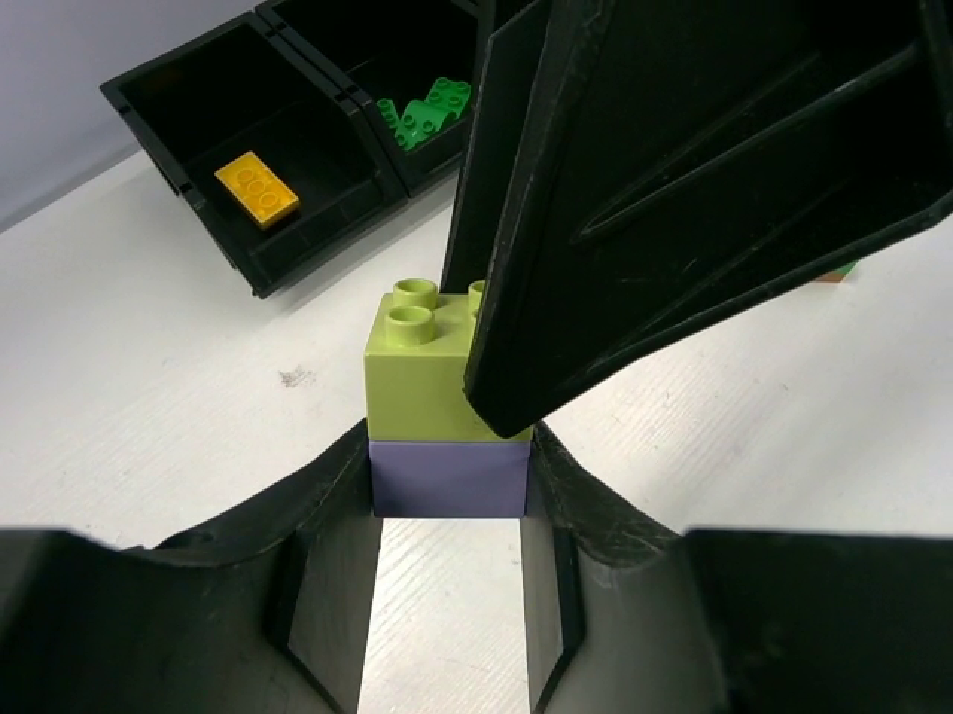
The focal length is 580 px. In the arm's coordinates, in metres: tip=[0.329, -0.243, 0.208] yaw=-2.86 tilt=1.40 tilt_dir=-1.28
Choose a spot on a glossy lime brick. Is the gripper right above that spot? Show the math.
Glossy lime brick: at (422, 333)
Going straight down, the gripper lands at: (449, 432)
Error right in the image ≈ -0.002 m
Error up in the image ≈ 0.001 m
Image right, in the arm's axes = (cos(yaw), sin(yaw)) = (cos(-2.86), sin(-2.86)) = (-0.961, -0.278)
Image up, in the arm's axes = (-sin(yaw), cos(yaw)) = (0.278, -0.961)
Move = error right · image right + error up · image up = -0.002 · (-0.961, -0.278) + 0.001 · (0.278, -0.961) = (0.002, 0.000) m
Target = tip + move = (0.329, -0.243) + (0.002, 0.000) = (0.331, -0.243) m
Distance to move = √(0.002² + 0.000²) = 0.002 m
Lined up (within 0.02 m)? 0.002 < 0.02, so yes
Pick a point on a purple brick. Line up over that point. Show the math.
Purple brick: at (425, 479)
Going straight down, the gripper lands at: (449, 432)
Error right in the image ≈ -0.002 m
Error up in the image ≈ -0.019 m
Image right, in the arm's axes = (cos(yaw), sin(yaw)) = (cos(-2.86), sin(-2.86)) = (-0.961, -0.278)
Image up, in the arm's axes = (-sin(yaw), cos(yaw)) = (0.278, -0.961)
Move = error right · image right + error up · image up = -0.002 · (-0.961, -0.278) + (-0.019) · (0.278, -0.961) = (-0.003, 0.019) m
Target = tip + move = (0.329, -0.243) + (-0.003, 0.019) = (0.326, -0.224) m
Distance to move = √((-0.003)² + 0.019²) = 0.019 m
Lined up already (within 0.02 m)? 0.019 < 0.02, so yes
